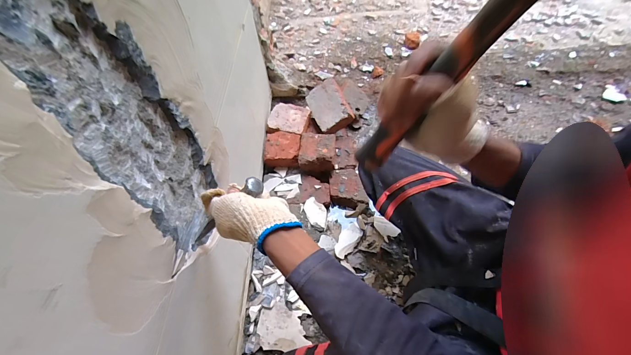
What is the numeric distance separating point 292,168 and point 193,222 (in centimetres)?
42.7

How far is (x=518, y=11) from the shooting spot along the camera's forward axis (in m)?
0.204

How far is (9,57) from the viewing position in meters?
0.193

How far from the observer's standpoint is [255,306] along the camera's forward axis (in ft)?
2.142

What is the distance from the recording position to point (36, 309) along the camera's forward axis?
18.9 centimetres

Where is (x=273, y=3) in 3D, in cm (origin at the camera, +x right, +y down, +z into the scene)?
(-20.4, -83.8, 135.5)

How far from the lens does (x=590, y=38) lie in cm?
106.4

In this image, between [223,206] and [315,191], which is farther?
[315,191]

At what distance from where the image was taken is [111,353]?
0.249 m

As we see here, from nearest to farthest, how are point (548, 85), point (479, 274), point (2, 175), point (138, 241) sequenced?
point (2, 175) → point (138, 241) → point (479, 274) → point (548, 85)

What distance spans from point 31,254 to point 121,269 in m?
0.091

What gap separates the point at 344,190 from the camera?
797 mm

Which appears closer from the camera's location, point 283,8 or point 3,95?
point 3,95

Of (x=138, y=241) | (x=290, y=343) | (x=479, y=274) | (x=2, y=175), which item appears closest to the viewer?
(x=2, y=175)

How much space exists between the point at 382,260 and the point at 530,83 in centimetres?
85.5

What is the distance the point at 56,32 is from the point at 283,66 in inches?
31.39

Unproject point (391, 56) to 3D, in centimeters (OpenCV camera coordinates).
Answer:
(29.3, -46.3, 107.9)

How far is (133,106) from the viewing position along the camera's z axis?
0.317 m

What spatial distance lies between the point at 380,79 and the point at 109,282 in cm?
100.1

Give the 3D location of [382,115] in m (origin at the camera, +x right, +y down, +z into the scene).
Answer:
(0.067, -0.063, 0.284)

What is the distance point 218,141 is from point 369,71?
0.756 meters

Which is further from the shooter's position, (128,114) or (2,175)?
(128,114)

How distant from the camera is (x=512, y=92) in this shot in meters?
0.990
